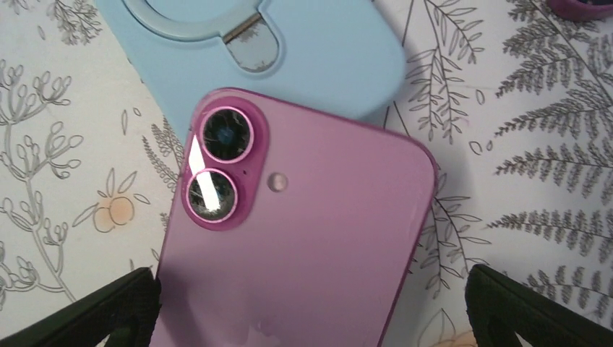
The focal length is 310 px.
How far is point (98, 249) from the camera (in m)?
0.116
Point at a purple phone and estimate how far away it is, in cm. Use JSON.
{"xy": [303, 239], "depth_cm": 8.8}
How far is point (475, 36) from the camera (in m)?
0.102
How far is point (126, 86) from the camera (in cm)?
11.5
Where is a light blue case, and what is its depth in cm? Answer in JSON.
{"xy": [311, 50], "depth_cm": 9.6}
